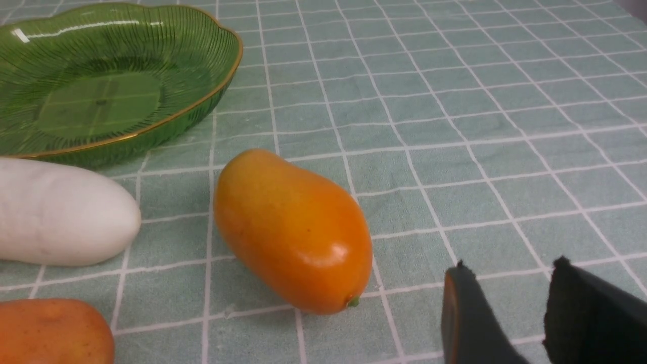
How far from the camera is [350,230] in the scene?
0.22 metres

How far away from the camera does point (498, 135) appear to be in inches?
14.31

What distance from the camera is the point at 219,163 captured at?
0.34 m

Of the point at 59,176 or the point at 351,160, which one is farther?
the point at 351,160

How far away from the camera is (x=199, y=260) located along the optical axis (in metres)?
0.27

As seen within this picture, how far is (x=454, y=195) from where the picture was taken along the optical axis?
12.36 inches

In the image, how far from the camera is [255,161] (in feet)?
0.85

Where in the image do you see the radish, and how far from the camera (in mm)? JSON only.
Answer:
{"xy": [61, 212], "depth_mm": 241}

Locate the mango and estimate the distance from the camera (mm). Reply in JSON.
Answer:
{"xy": [293, 233], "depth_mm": 211}

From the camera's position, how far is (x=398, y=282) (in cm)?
26.2

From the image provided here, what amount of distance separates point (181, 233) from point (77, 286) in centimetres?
6.3

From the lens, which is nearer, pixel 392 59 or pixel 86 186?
pixel 86 186

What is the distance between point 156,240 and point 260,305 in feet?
0.27

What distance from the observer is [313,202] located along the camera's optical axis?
0.22m

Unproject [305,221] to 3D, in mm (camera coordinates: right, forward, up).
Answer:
(-13, 214, -15)

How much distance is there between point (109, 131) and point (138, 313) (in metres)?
0.17

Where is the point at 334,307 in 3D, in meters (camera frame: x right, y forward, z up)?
(0.001, 0.209, -0.053)

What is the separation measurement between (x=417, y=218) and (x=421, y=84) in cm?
17.0

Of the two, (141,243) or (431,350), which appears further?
(141,243)
